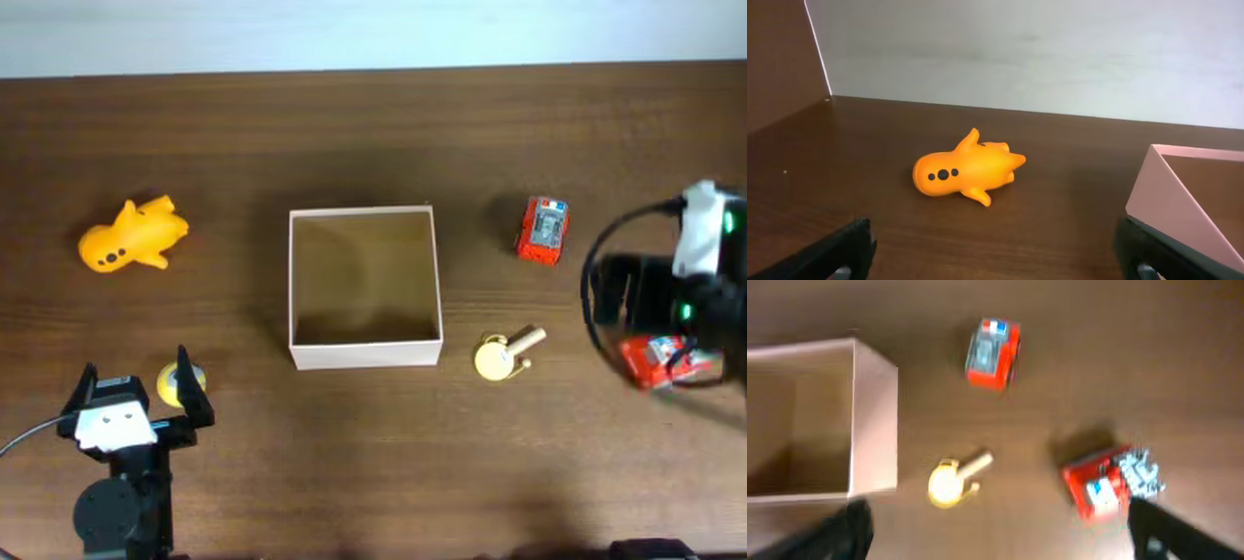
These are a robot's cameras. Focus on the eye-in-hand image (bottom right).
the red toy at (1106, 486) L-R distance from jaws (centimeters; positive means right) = 12
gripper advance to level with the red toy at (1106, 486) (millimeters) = 147
